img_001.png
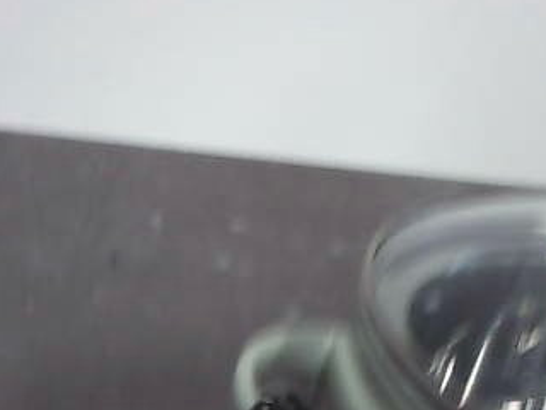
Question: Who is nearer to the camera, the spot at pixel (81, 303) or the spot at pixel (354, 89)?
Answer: The spot at pixel (81, 303).

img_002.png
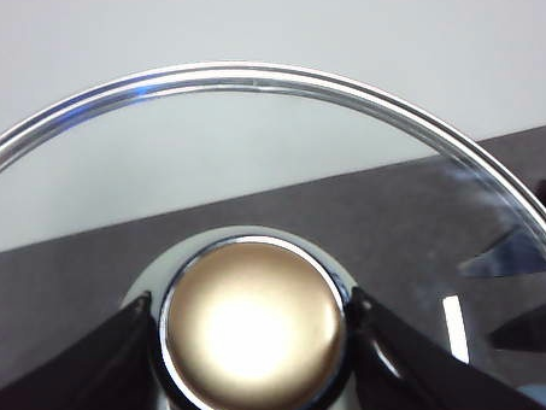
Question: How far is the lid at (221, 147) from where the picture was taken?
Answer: 932 mm.

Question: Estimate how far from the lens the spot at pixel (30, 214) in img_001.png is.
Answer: 569 mm.

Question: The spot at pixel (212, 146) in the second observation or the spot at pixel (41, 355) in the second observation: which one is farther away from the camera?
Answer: The spot at pixel (212, 146) in the second observation.

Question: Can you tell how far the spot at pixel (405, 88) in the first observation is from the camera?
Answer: 808 mm.

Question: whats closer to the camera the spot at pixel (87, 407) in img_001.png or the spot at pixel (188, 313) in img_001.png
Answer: The spot at pixel (87, 407) in img_001.png.

